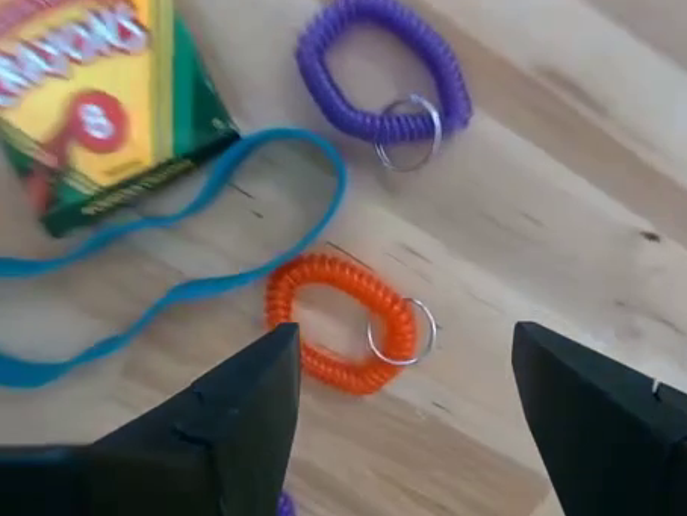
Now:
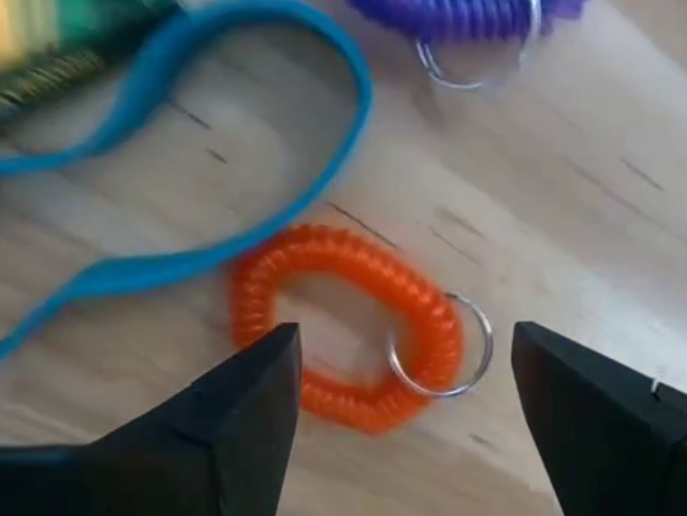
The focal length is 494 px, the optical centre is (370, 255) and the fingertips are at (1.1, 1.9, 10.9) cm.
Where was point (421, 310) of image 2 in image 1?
[388, 309]
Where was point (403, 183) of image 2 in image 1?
[372, 228]
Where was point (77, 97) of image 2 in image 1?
[177, 184]
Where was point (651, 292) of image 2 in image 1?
[548, 294]
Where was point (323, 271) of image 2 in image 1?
[322, 284]
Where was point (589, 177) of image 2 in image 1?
[493, 220]
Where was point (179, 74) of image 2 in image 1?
[236, 169]
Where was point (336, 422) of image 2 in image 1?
[334, 387]
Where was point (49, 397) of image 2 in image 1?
[145, 373]
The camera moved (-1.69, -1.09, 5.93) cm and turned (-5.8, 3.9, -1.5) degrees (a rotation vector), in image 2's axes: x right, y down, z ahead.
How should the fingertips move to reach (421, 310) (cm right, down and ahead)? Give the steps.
In image 1: (388, 309)
Lens distortion: small
Without the rotation = (388, 309) rotated by (5.8, -3.9, 1.5) degrees = (354, 259)
Parallax in x = 354 − 421 = -67 px
Pixels from centre = 354 − 370 = -16 px
Depth = (focal length × move right − pixels from centre × move ahead) ÷ parallax = (494 × (-1.69) − (-16) × 5.93) ÷ (-67) = (-834.86 − (-94.88)) ÷ (-67) = -739.98 ÷ (-67) = 11.0 cm
Right of the camera = (x − centre x) × depth ÷ focal length = (421 − 370) × 11.0 ÷ 494 = 1.1 cm
Down from the camera = (y − centre y) × depth ÷ focal length = (310 − 255) × 11.0 ÷ 494 = 1.2 cm
Offset = (right, down, depth) − fingertips = (1.1, 1.2, 11.0) − (1.1, 1.9, 10.9) = (0.0, -0.7, 0.1) cm
If I closed now, would that point be between the fingertips? yes
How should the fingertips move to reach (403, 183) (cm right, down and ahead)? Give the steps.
In image 1: (372, 228)
Lens distortion: small
Without the rotation = (372, 228) rotated by (5.8, -3.9, 1.5) degrees = (340, 177)
Parallax in x = 340 − 403 = -63 px
Pixels from centre = 340 − 370 = -30 px
Depth = (focal length × move right − pixels from centre × move ahead) ÷ parallax = (494 × (-1.69) − (-30) × 5.93) ÷ (-63) = (-834.86 − (-177.9)) ÷ (-63) = -656.96 ÷ (-63) = 10.4 cm
Right of the camera = (x − centre x) × depth ÷ focal length = (403 − 370) × 10.4 ÷ 494 = 0.7 cm
Down from the camera = (y − centre y) × depth ÷ focal length = (183 − 255) × 10.4 ÷ 494 = -1.5 cm
Offset = (right, down, depth) − fingertips = (0.7, -1.5, 10.4) − (1.1, 1.9, 10.9) = (-0.4, -3.4, -0.5) cm
If I closed now, would that point be between the fingertips? no
